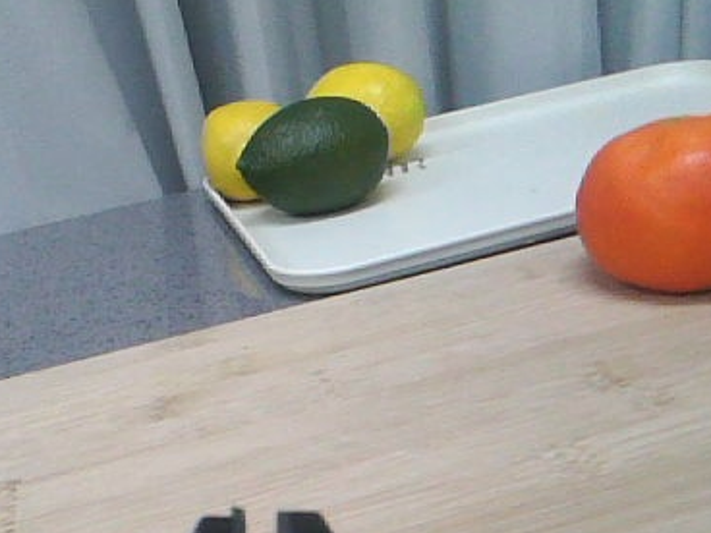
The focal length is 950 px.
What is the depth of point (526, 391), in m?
0.289
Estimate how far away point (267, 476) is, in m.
0.270
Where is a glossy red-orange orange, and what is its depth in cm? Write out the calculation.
Position in the image: (688, 203)
Edges: (682, 116), (700, 289)
Span in the image = √((700 − 682)² + (289 − 116)²) = 174 px
True span ≈ 5.8 cm
Distance from the camera = focal length × true span ÷ span in the image = 950 × 5.8 ÷ 174 = 31.7 cm
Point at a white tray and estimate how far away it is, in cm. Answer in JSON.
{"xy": [485, 186], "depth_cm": 54.0}
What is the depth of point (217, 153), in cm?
57.4
